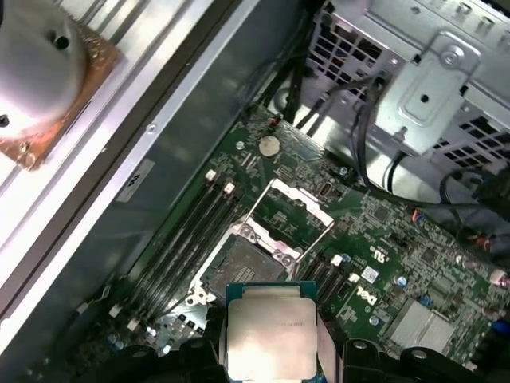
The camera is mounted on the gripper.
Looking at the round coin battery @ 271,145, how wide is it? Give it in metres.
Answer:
0.020 m.
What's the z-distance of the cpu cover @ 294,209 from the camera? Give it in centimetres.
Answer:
29.8 cm.
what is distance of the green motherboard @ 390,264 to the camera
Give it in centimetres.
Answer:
29.3 cm.
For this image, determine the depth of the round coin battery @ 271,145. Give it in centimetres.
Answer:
29.7 cm.
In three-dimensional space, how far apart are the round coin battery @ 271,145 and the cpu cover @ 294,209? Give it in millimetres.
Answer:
64 mm.
